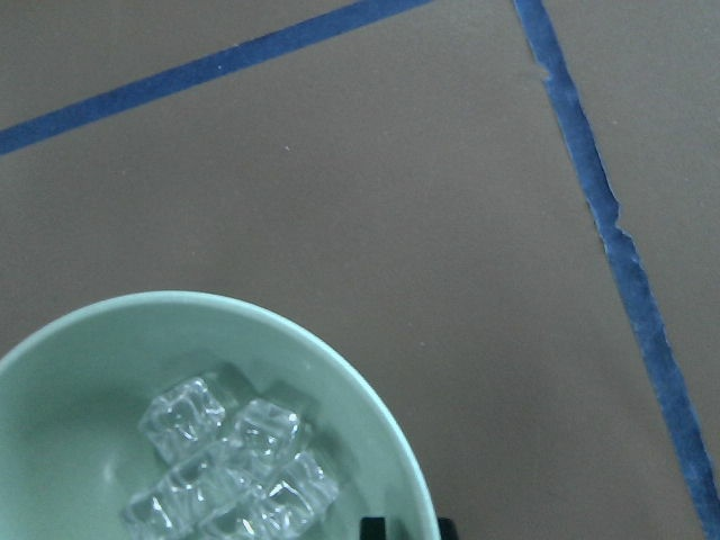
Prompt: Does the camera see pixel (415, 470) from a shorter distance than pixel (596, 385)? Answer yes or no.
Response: Yes

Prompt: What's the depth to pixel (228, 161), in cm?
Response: 19 centimeters

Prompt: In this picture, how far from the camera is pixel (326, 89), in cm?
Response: 19 centimeters

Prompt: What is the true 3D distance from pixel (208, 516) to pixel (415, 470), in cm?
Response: 7 centimeters

